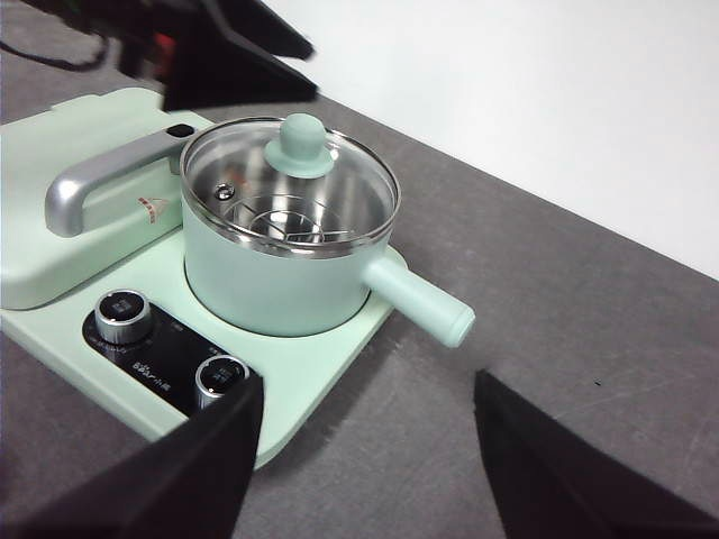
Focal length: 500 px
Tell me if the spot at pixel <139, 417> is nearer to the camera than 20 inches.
yep
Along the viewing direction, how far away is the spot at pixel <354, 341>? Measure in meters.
0.384 meters
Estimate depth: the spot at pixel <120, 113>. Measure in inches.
18.7 inches
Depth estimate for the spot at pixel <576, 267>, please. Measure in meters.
0.611 meters
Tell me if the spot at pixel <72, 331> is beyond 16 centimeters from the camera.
yep
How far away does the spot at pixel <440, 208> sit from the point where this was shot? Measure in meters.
0.642 meters
